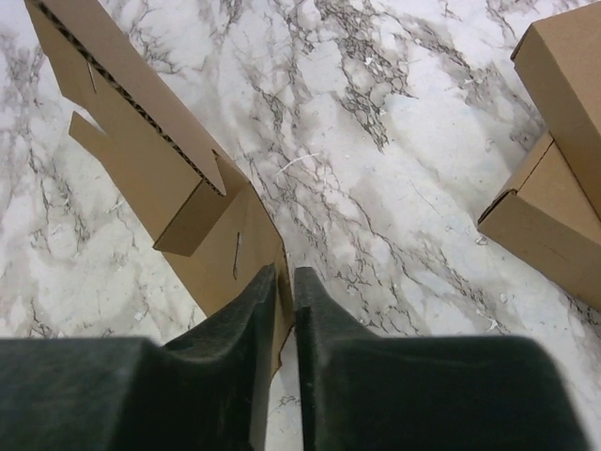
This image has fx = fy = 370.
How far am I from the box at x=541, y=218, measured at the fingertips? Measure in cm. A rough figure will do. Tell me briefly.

The box at x=541, y=218 lies roughly 16 cm from the fingertips.

